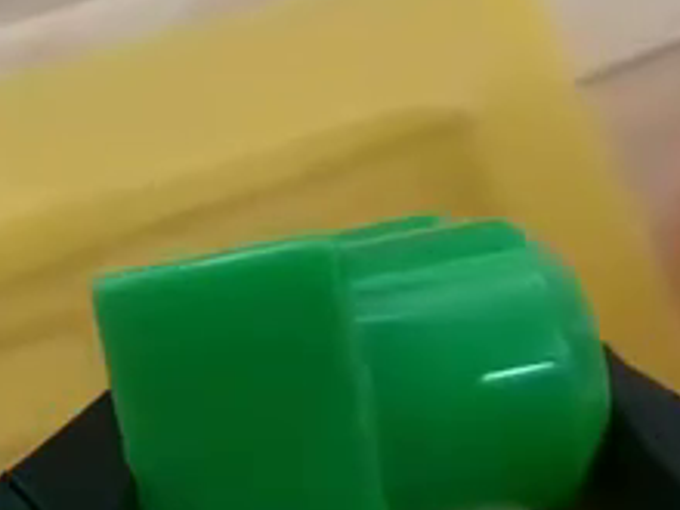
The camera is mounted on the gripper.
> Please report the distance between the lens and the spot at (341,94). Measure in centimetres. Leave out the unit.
31.7
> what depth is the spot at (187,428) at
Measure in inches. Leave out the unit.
3.0
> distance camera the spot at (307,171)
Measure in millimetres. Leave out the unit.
309
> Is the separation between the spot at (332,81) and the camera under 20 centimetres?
No.
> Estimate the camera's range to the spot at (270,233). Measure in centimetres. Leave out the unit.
30.3
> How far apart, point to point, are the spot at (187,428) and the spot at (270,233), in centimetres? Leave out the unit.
22.8
